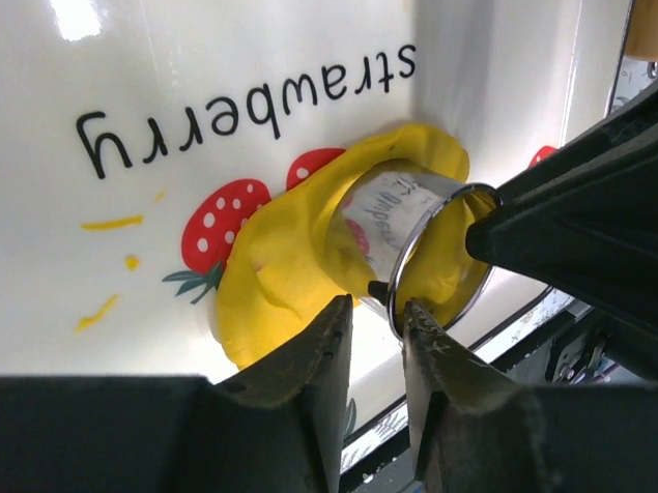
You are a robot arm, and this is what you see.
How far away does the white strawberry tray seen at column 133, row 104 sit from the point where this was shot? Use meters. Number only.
0.109
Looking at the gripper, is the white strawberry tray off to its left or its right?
left
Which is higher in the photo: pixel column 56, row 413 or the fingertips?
the fingertips
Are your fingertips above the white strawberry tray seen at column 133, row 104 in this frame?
no
